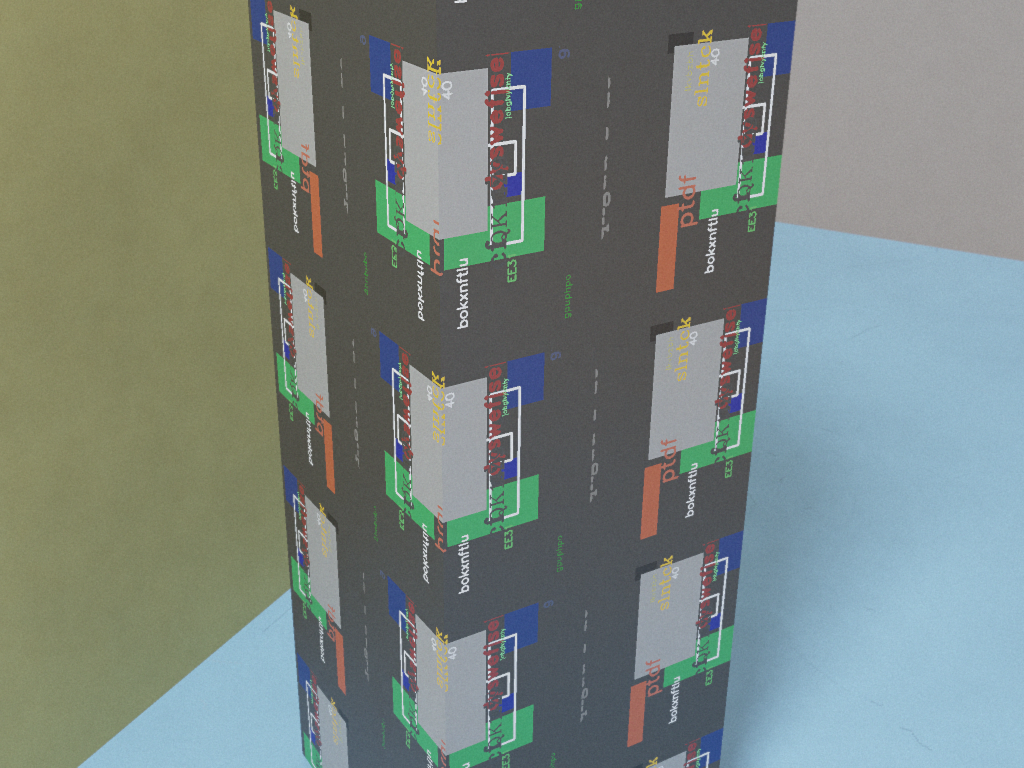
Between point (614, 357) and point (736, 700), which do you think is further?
point (736, 700)

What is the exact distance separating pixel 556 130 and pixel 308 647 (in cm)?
14.8

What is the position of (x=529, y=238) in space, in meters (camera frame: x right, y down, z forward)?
(0.003, -0.023, 0.208)

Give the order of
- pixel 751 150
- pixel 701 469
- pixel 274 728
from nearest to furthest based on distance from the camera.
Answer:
pixel 751 150
pixel 701 469
pixel 274 728

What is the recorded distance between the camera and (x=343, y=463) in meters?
0.255

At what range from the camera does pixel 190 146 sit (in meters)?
0.308

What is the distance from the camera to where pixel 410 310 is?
0.701 feet

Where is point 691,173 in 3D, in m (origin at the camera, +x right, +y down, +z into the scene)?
(0.030, -0.036, 0.221)

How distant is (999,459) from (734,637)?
15.4 cm

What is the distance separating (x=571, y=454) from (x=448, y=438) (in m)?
0.027

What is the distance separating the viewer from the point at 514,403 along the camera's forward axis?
8.64 inches

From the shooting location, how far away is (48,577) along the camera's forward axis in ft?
0.968

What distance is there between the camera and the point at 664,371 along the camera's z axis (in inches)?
9.26

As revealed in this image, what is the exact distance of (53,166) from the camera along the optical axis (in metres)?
0.271

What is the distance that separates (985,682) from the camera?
35.2 cm

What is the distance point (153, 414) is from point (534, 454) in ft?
0.418

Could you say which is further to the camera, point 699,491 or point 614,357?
point 699,491

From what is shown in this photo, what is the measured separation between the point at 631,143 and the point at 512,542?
72 mm

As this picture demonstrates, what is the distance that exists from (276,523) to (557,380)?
174mm

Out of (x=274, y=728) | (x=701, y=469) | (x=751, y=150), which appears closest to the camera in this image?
(x=751, y=150)

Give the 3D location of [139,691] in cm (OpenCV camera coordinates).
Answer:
(-9.5, 7.8, 33.3)

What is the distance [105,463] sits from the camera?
0.304 meters

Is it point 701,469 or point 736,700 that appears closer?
point 701,469
